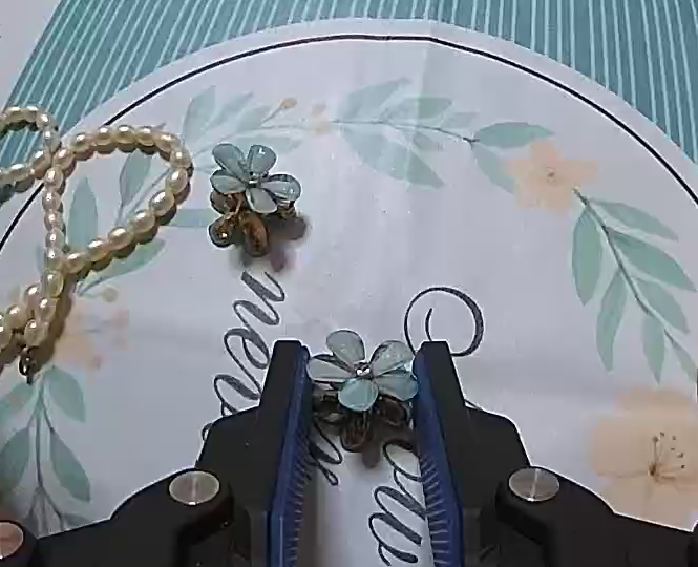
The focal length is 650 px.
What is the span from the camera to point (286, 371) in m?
0.115

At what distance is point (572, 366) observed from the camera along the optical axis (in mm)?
136

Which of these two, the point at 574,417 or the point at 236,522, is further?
the point at 574,417

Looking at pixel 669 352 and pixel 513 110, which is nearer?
pixel 669 352

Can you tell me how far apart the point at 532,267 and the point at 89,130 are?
0.124 meters

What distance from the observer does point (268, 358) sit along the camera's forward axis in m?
0.143

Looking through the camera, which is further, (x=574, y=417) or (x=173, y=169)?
(x=173, y=169)

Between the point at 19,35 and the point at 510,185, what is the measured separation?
6.47 inches

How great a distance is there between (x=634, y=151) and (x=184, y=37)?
0.132m

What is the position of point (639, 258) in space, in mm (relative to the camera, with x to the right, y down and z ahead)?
(69, -5, 143)

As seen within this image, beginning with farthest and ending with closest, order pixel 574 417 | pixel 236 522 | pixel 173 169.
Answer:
pixel 173 169, pixel 574 417, pixel 236 522

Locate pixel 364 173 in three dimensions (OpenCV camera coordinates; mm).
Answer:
(4, -27, 156)

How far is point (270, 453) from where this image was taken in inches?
3.56

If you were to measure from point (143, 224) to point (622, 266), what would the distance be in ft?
0.384

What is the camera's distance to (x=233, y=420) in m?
0.099

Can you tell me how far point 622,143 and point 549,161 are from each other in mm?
22

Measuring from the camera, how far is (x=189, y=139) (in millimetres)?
164

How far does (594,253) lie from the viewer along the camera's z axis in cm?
14.5

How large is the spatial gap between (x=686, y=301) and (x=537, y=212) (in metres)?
0.043

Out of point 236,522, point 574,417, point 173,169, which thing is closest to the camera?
point 236,522

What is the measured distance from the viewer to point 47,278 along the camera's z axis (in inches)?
5.96

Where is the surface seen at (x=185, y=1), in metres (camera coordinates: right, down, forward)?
(-0.051, -0.086, 0.182)

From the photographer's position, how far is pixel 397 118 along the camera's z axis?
6.35 inches
